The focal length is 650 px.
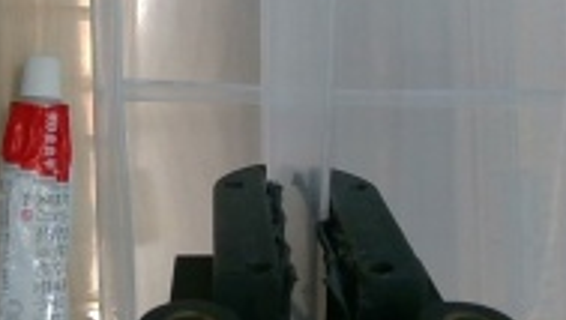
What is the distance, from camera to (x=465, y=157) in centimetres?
18.8

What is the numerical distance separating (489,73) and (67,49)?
0.524ft

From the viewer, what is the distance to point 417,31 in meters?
0.182

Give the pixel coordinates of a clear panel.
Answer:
(297, 186)

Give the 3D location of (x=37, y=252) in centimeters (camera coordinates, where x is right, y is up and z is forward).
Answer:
(-8.9, -3.4, 22.8)

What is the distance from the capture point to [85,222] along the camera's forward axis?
25.3 centimetres

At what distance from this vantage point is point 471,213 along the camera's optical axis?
0.189 m

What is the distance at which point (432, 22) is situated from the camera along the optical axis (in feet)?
0.601

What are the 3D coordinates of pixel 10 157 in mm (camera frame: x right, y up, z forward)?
(-97, 1, 224)

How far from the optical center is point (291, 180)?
105 millimetres

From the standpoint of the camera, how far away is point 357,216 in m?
0.092

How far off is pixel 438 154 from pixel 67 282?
14.4 centimetres

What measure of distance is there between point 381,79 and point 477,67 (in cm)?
3.1

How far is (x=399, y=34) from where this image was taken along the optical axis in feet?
0.590
